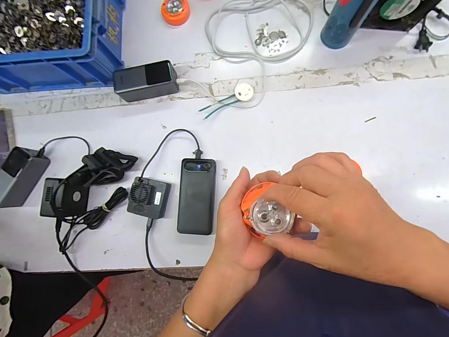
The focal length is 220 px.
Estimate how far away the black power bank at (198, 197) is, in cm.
46.3
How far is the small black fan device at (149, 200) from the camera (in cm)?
46.3
